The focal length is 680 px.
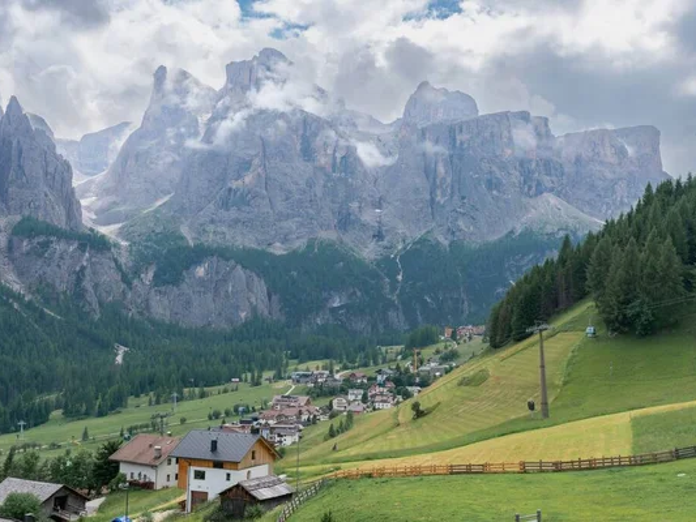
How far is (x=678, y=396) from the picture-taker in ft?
227

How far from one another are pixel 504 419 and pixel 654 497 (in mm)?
39338

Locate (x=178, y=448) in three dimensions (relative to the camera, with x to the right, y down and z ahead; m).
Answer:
(-18.72, 20.68, 76.04)

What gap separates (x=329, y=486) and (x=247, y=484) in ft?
28.8

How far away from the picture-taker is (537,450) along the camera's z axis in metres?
57.2

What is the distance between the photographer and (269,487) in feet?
203

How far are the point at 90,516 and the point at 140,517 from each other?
16420mm

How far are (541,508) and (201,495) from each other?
146 ft

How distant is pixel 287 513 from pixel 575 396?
1585 inches

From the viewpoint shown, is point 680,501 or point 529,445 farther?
point 529,445

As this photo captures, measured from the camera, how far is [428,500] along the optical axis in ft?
144

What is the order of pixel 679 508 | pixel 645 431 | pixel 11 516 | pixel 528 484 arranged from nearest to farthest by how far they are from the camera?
pixel 679 508 → pixel 528 484 → pixel 645 431 → pixel 11 516

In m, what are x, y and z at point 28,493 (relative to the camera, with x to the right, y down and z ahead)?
(-33.54, 24.45, 72.64)

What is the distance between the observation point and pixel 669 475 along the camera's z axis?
143 ft

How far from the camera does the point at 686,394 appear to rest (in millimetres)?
68882

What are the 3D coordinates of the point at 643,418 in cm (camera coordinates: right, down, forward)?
(2649, 1412, 6082)

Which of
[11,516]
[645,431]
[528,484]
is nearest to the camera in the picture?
[528,484]

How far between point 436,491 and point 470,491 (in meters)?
2.43

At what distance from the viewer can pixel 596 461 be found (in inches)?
1968

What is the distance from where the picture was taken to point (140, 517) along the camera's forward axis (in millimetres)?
64423

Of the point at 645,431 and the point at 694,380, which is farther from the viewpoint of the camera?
the point at 694,380

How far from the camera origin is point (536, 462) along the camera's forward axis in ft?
172

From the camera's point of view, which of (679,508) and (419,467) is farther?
(419,467)
